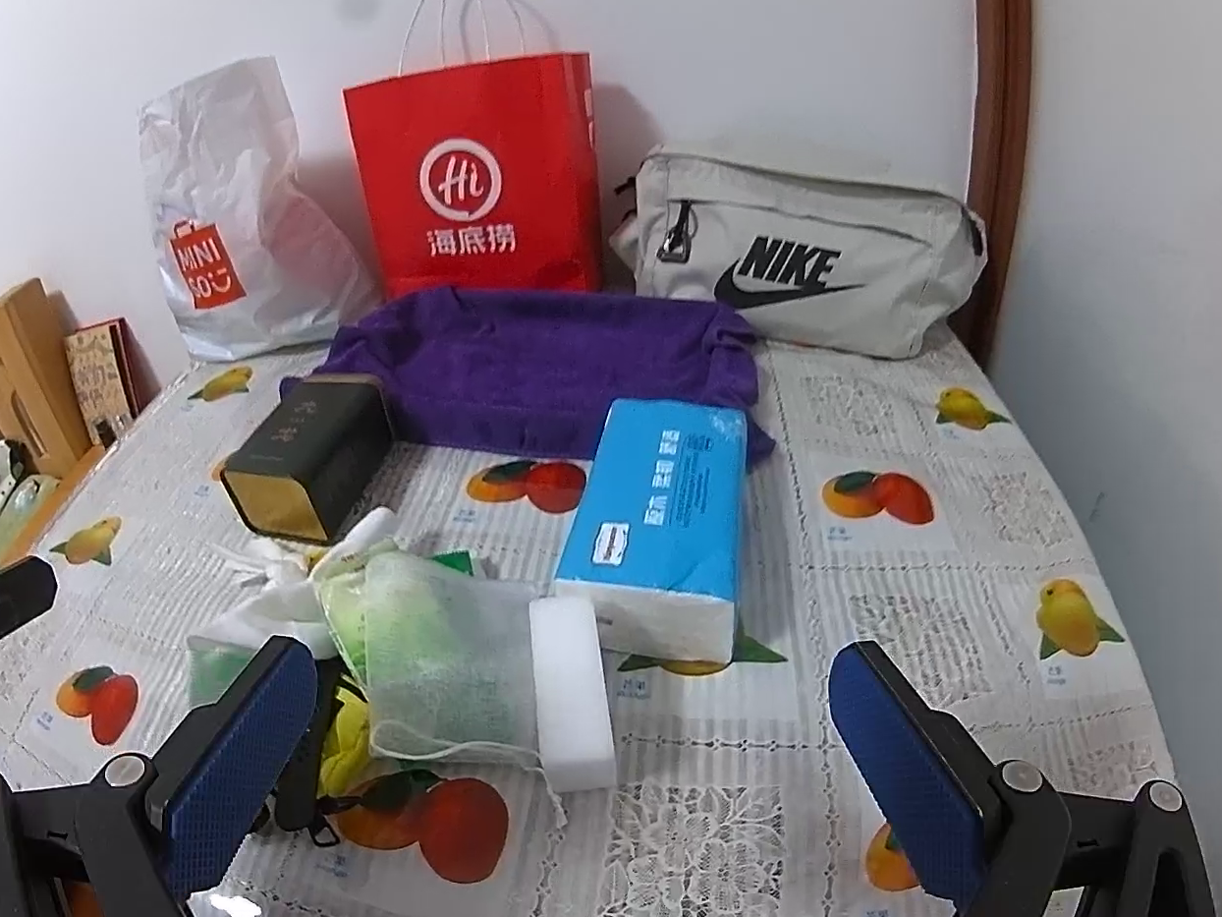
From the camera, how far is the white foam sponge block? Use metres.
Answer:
Approximately 0.240 metres
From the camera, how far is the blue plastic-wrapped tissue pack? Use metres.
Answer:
Approximately 0.300 metres
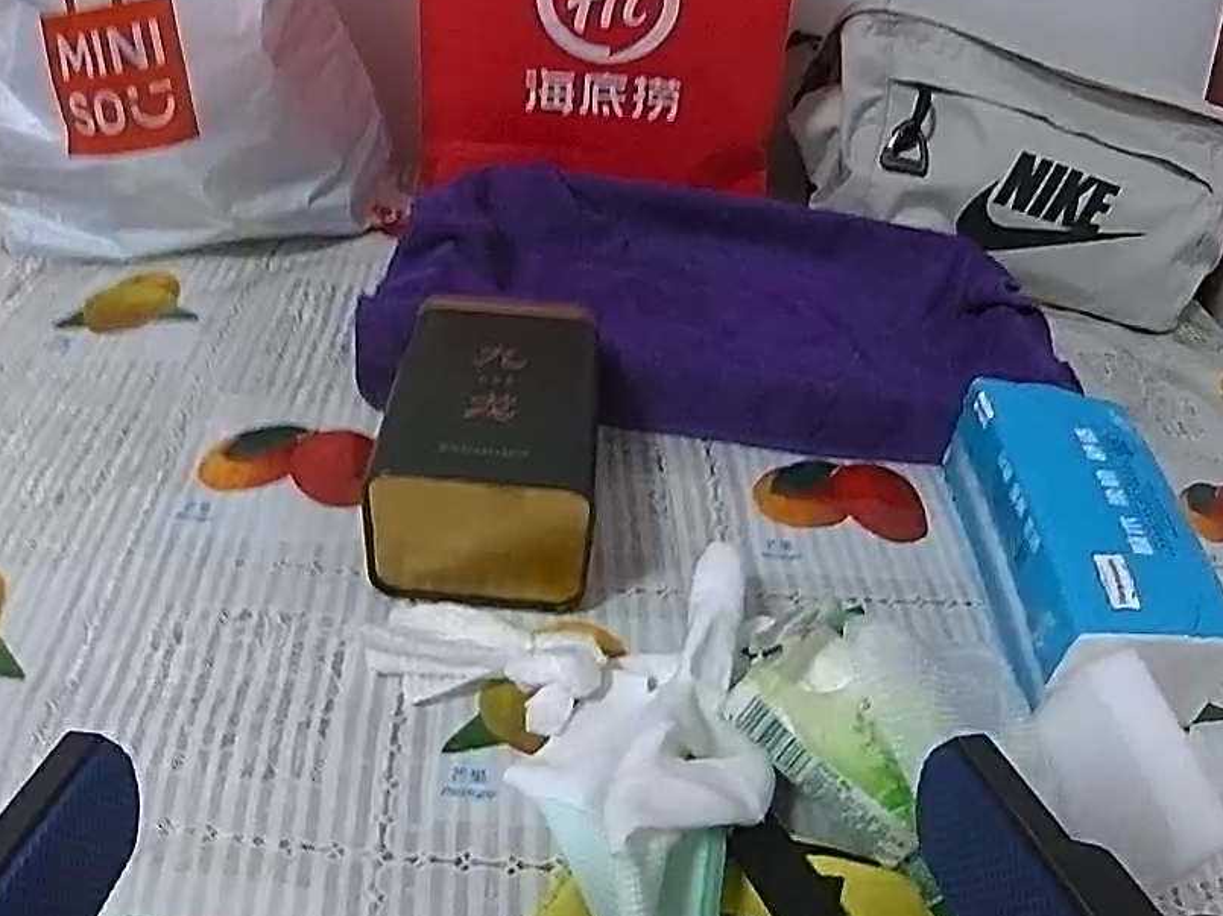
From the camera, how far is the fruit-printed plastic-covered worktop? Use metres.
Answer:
Approximately 0.353 metres
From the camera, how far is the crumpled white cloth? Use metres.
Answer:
Approximately 0.247 metres
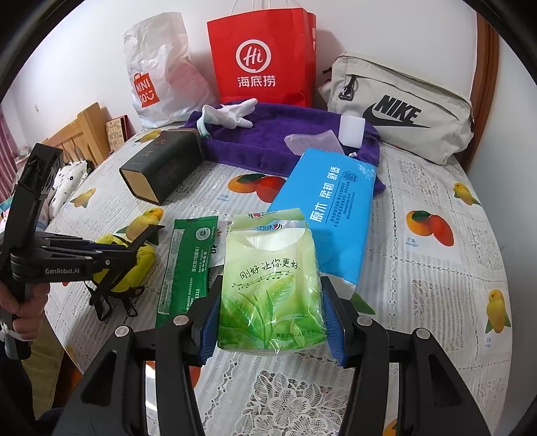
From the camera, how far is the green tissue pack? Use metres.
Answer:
Approximately 0.099 metres
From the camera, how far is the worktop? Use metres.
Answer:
Approximately 0.177 metres
